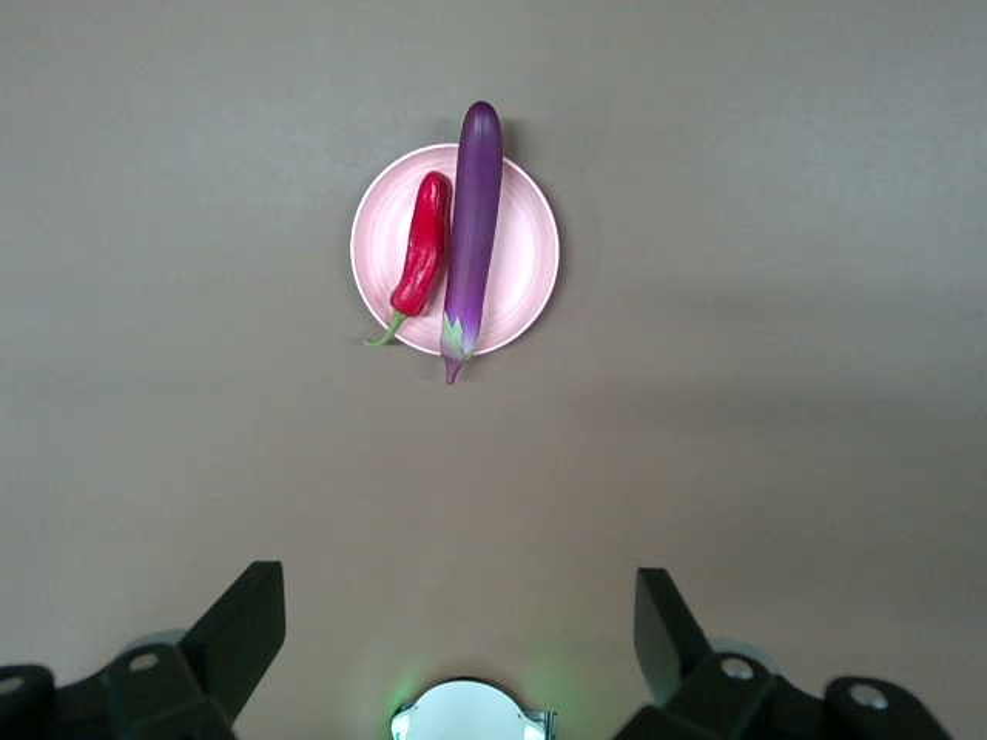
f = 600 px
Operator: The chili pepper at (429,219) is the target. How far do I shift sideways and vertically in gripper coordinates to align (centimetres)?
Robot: 5.3 to the left / 17.1 up
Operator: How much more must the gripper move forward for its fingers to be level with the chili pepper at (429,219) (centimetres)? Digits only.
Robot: 39.4
